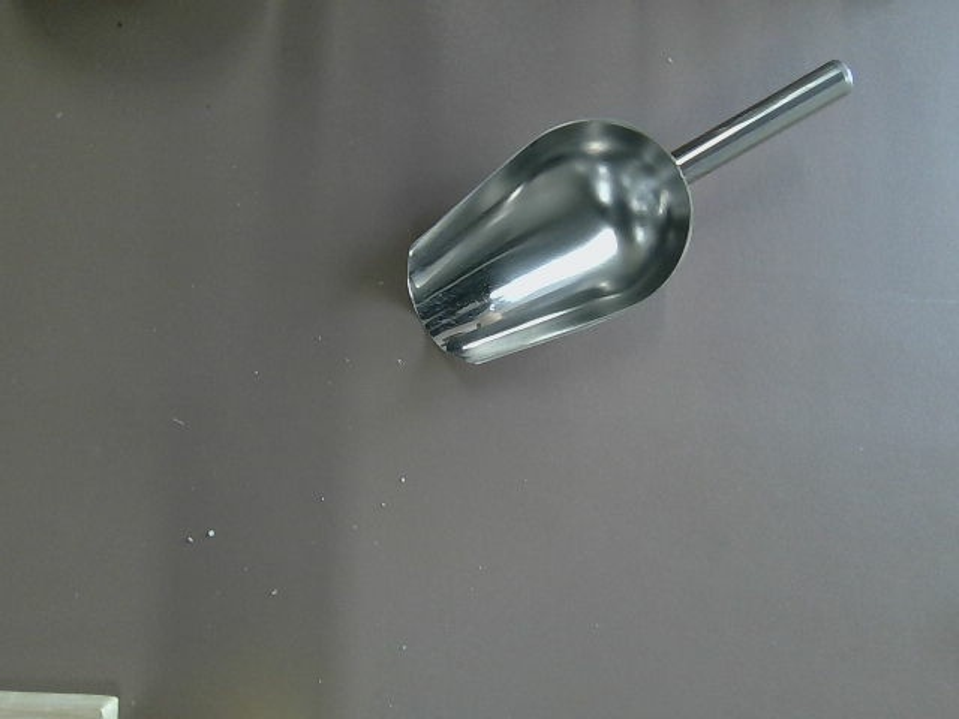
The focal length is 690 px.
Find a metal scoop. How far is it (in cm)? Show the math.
Pixel: (555, 247)
Edge pixels: (581, 121), (680, 259)
Span in pixels = √((680 − 581)² + (259 − 121)²) = 170 px
True span ≈ 8.4 cm
Distance = focal length × true span ÷ span in pixels = 690 × 8.4 ÷ 170 = 34.1 cm
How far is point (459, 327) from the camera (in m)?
0.36
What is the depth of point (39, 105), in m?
0.37
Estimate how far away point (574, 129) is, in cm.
34.3
